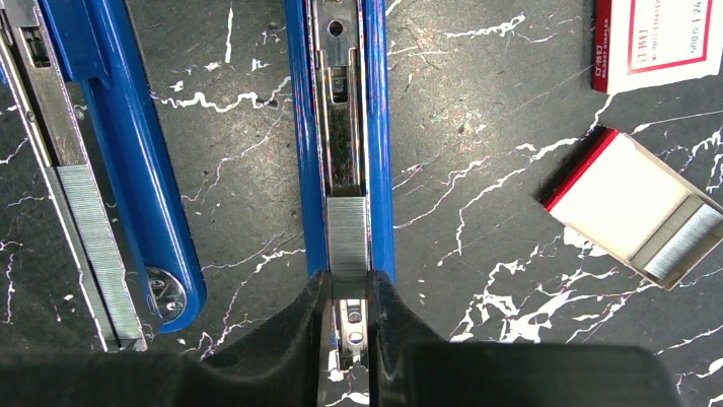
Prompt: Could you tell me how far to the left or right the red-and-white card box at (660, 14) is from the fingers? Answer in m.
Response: 0.102 metres to the right

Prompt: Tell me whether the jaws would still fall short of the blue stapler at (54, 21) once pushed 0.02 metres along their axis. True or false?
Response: True

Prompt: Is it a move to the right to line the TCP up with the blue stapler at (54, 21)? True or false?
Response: False

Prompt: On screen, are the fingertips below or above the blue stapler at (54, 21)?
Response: Below

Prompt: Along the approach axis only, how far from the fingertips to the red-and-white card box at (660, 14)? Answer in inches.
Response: About 2.4 inches

